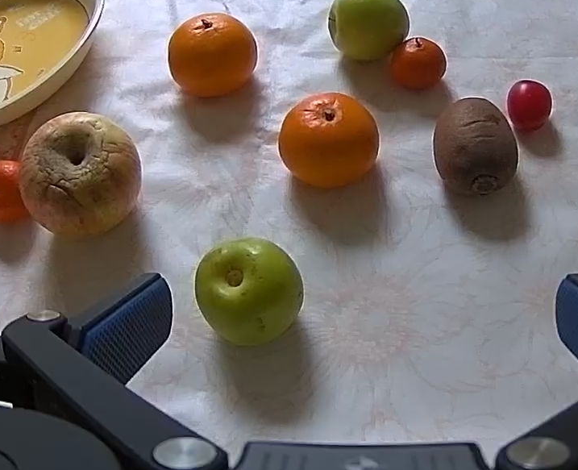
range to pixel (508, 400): 0.28 meters
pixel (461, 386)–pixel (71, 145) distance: 0.24 meters
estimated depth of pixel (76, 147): 0.32 meters
